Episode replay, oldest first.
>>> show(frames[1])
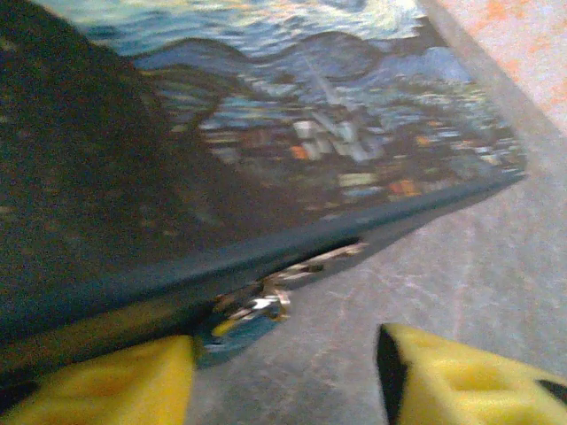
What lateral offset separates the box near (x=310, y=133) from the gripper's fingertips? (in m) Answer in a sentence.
Laterally, the box near (x=310, y=133) lies away from the gripper tips by 0.005 meters right.
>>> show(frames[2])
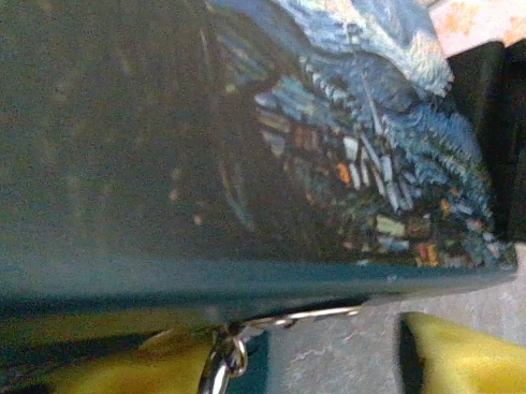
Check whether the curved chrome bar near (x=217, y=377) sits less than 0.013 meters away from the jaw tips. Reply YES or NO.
NO
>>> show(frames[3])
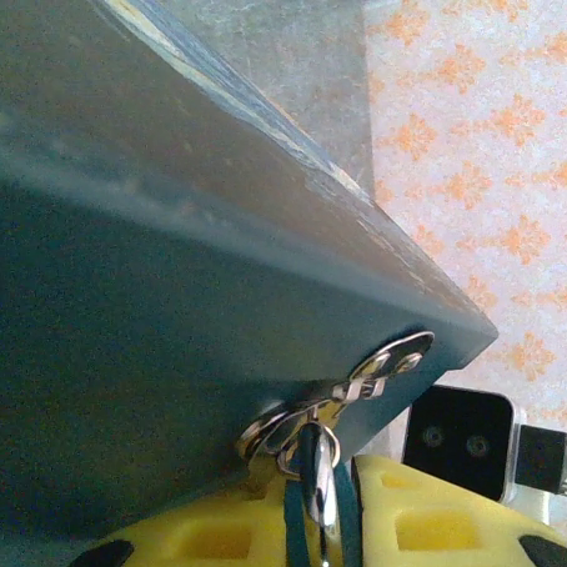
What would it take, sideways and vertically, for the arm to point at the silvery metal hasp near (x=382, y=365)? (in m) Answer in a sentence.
To line the gripper up with the silvery metal hasp near (x=382, y=365), it should move 0.010 meters right and 0.023 meters up.
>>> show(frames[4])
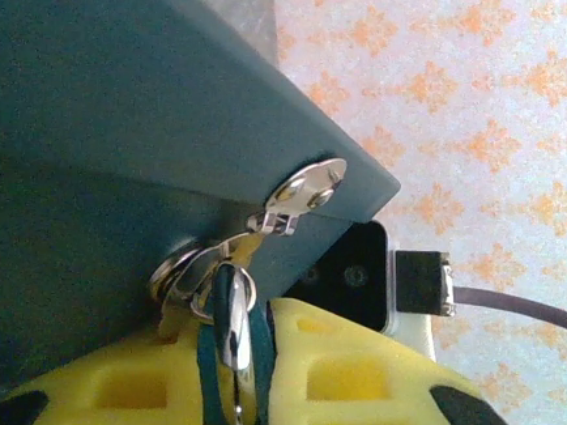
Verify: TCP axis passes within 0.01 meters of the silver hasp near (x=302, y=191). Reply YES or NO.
NO
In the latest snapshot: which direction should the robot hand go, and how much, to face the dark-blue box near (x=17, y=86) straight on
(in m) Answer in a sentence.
Along its own axes, the gripper should go toward the dark-blue box near (x=17, y=86) by 0.021 meters left and 0.055 meters up.
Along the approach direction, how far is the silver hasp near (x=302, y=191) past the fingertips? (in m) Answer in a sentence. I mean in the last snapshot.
The silver hasp near (x=302, y=191) lies ahead of the gripper tips, along the gripper axis, by 0.013 meters.
